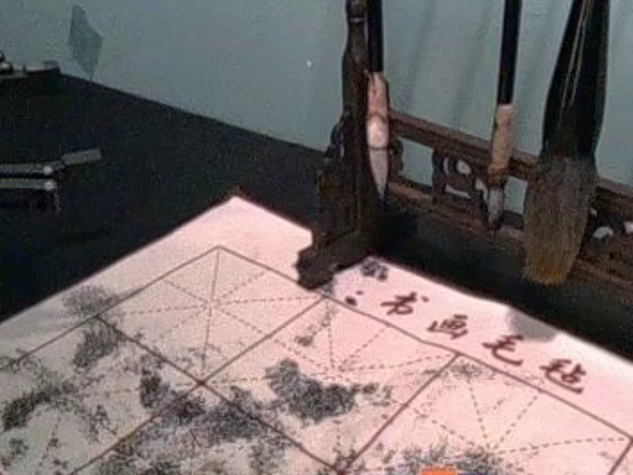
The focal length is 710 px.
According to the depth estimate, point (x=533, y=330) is 388 mm from the camera.
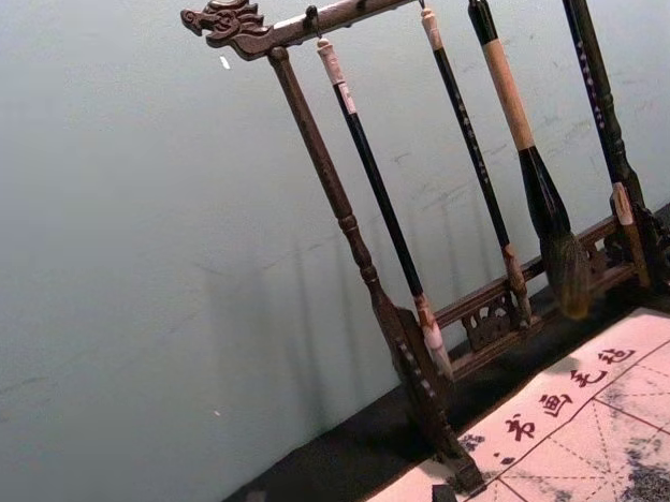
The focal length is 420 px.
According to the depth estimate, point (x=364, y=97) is 383 mm from the camera.
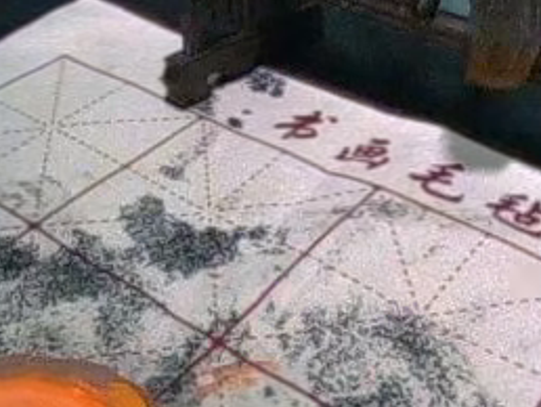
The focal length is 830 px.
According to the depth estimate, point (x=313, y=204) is 335 mm from the camera.
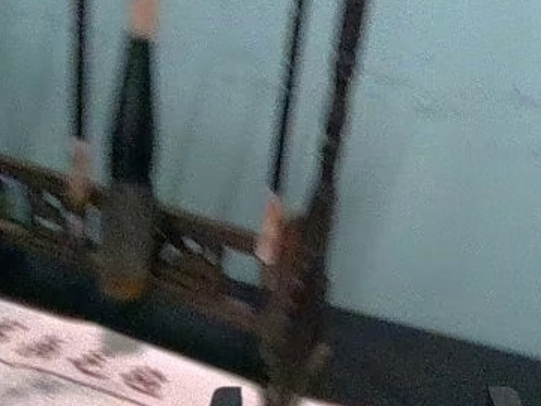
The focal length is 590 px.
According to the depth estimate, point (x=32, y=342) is 380 mm from the camera.
